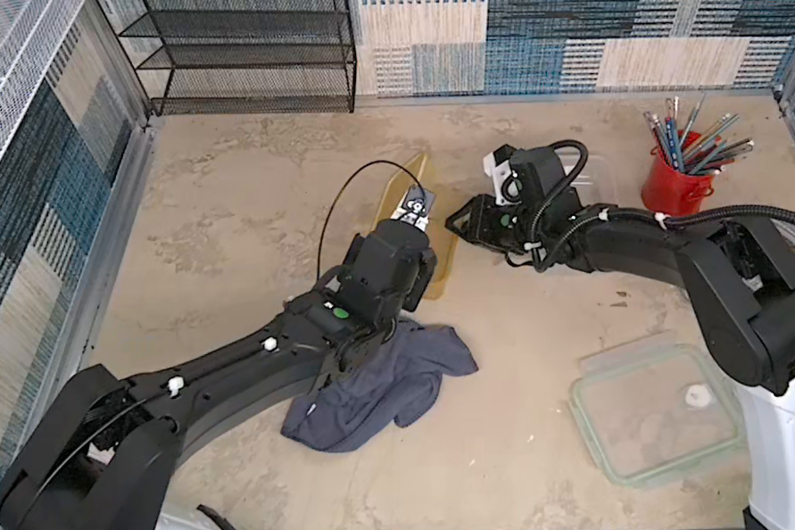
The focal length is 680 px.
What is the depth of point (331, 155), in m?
1.160
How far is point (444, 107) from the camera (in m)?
1.225
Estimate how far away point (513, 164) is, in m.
0.841
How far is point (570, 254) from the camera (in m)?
0.780
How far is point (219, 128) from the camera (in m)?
1.205
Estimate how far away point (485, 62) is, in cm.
121.8
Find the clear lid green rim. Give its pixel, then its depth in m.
(646, 409), 0.879 m
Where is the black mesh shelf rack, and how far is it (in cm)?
(217, 11), 111.7 cm
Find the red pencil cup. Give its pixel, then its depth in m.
(670, 190), 1.036 m
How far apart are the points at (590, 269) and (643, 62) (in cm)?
58.3
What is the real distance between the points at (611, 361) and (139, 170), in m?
0.831
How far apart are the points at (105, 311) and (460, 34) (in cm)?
70.6
